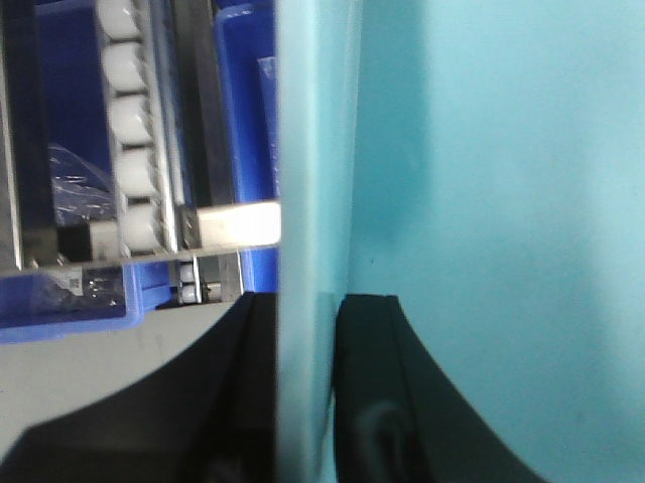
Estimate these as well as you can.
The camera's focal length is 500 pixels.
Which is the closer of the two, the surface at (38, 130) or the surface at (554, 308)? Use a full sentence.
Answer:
Comparing the surface at (38, 130) and the surface at (554, 308), the smaller distance from the camera belongs to the surface at (554, 308).
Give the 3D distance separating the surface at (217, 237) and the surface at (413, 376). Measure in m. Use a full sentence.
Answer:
Going straight from the surface at (217, 237) to the surface at (413, 376) covers 0.29 metres.
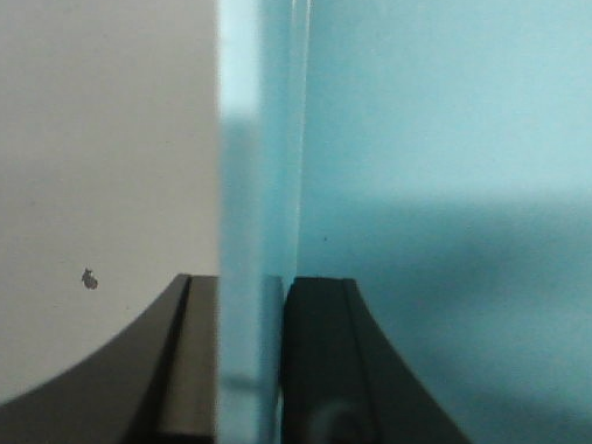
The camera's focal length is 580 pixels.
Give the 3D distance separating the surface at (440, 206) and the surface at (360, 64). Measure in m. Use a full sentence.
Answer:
Going straight from the surface at (440, 206) to the surface at (360, 64) covers 0.05 metres.
